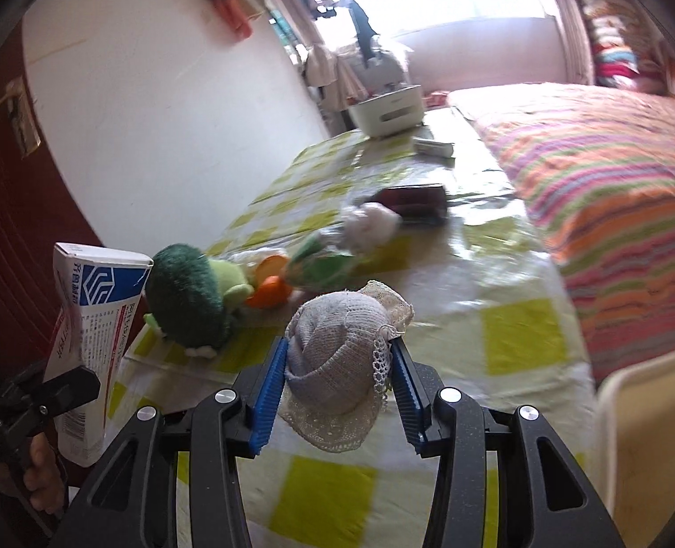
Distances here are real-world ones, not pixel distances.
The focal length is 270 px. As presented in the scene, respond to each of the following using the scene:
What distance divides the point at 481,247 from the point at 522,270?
1.91 inches

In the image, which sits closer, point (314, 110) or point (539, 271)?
point (539, 271)

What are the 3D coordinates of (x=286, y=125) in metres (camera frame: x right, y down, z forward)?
(-0.252, -0.735, 1.192)

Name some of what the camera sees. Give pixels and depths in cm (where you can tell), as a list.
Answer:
- striped bed (601, 165)
- dark box (416, 200): 27.2 cm
- white container (387, 109): 61.8 cm
- balled grey-white lace sock (339, 364)
- white wad (370, 222): 24.0 cm
- yellow-checked tablecloth (521, 333): 14.7 cm

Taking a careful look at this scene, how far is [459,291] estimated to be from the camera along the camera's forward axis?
0.198m

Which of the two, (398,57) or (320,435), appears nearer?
(320,435)

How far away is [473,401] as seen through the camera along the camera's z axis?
7.1cm

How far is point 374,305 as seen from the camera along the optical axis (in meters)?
0.121

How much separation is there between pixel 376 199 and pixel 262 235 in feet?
0.750

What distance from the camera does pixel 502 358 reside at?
0.141 meters

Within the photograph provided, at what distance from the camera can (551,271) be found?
6.63 inches

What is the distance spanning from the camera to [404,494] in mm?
104

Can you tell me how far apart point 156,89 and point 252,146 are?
0.474 metres

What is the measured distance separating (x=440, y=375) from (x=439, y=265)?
0.356ft

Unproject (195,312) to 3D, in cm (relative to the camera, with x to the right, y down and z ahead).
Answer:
(-12.3, 3.3, 21.3)

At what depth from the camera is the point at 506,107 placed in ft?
1.937

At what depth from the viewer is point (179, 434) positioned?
0.059 m

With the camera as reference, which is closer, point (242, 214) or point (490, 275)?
point (490, 275)
